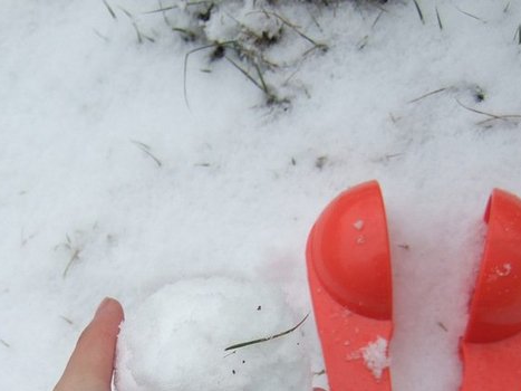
Give me the depth of the dry grass blade at (x=269, y=337). [inches] Answer in a sentence.

It's 15.4 in away.

the depth at the snowball at (x=215, y=382), in inches? Answer in a sentence.

The snowball at (x=215, y=382) sits about 14.9 in away.

What is the distance between the camera and the spot at pixel (x=76, y=307), in inches? Tell me briefly.

19.9 in from the camera.

